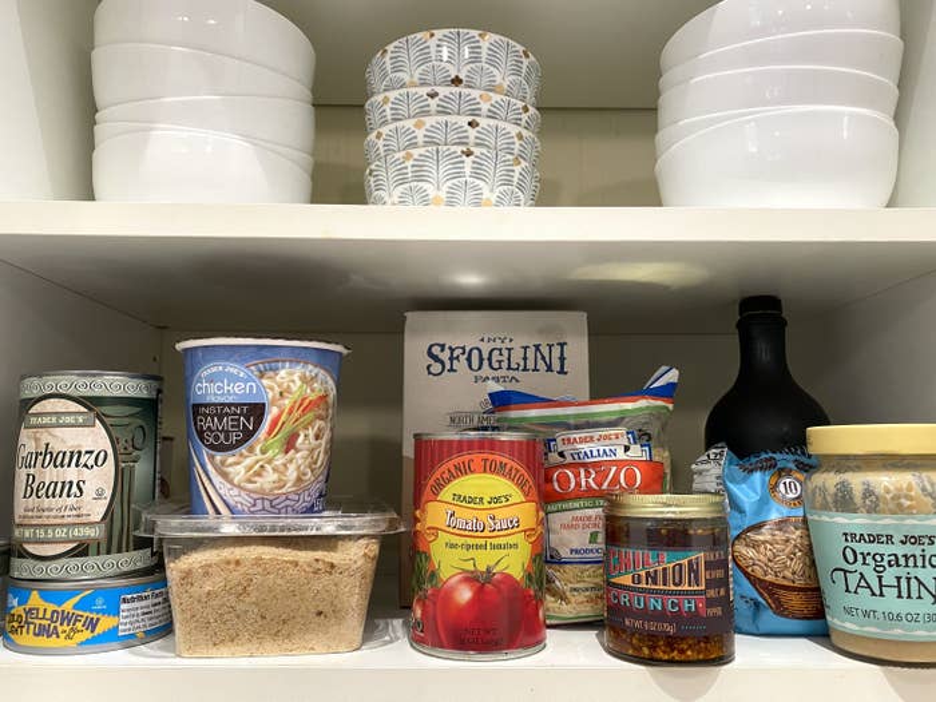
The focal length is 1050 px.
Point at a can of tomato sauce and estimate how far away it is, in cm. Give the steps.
Location: (479, 544)
Endpoints: (479, 432), (479, 659)
Size in pixels = 659 − 432 = 227 px
Real size ≈ 12.3 cm
Depth = focal length × real size / size in pixels = 1050 × 12.3 / 227 = 56.9 cm
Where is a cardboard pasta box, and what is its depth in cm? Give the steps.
Location: (470, 368)
Endpoints: (403, 451), (582, 312)
Size in pixels = √((582 − 403)² + (451 − 312)²) = 227 px
Real size ≈ 15.1 cm
Depth = focal length × real size / size in pixels = 1050 × 15.1 / 227 = 69.8 cm
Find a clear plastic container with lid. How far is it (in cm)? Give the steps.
Location: (272, 579)
Endpoints: (170, 590), (376, 563)
Size in pixels = √((376 − 170)² + (590 − 563)²) = 208 px
Real size ≈ 11.2 cm
Depth = focal length × real size / size in pixels = 1050 × 11.2 / 208 = 56.5 cm
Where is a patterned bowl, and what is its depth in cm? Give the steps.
Location: (456, 63)
Endpoints: (371, 60), (540, 68)
Size in pixels = √((540 − 371)² + (68 − 60)²) = 169 px
Real size ≈ 10.2 cm
Depth = focal length × real size / size in pixels = 1050 × 10.2 / 169 = 63.4 cm
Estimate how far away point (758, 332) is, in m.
0.68
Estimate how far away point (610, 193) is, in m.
0.85
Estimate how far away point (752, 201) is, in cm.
59.9
